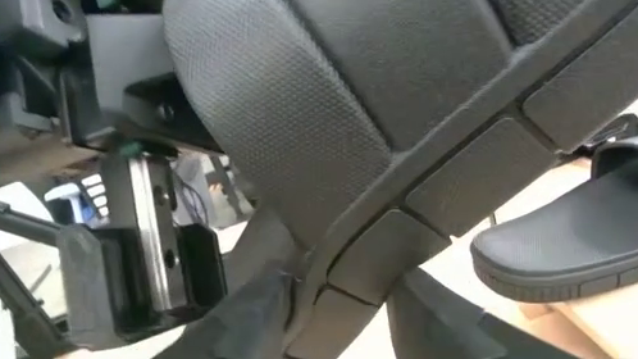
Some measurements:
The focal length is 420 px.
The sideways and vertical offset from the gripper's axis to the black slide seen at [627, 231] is 8.3 inches right and 2.4 inches down.
